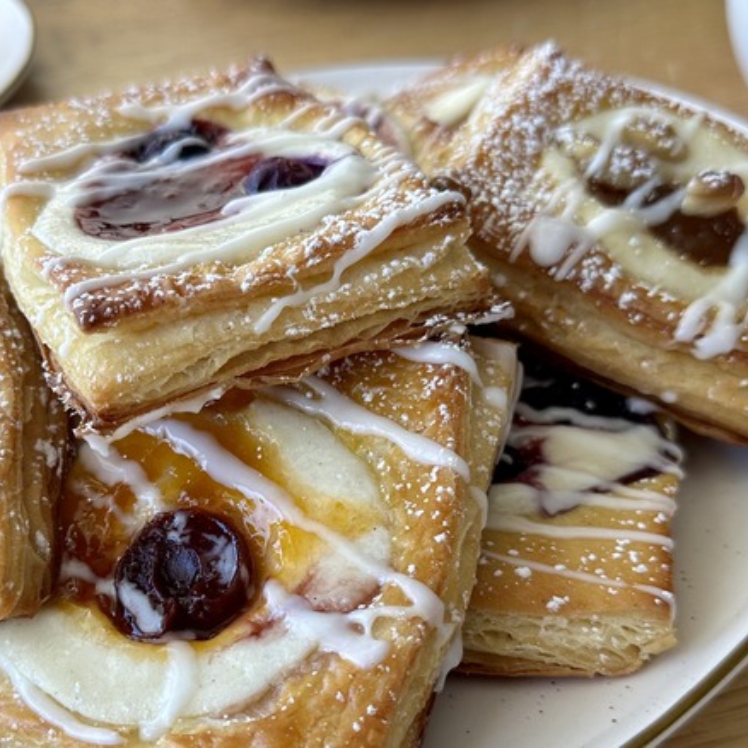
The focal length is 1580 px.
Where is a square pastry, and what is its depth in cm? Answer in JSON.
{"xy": [253, 566], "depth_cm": 26.0}
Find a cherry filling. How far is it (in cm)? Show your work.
Location: (188, 183)
Edge pixels: (74, 214), (325, 161)
Apparent span = sqrt((325 - 74)^2 + (214 - 161)^2) = 257 px
Real span: about 4.8 cm
Depth = focal length * real span / apparent span = 1580 * 4.8 / 257 = 29.5 cm
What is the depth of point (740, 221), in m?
0.298
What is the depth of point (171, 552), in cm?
26.1
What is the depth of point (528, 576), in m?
0.264
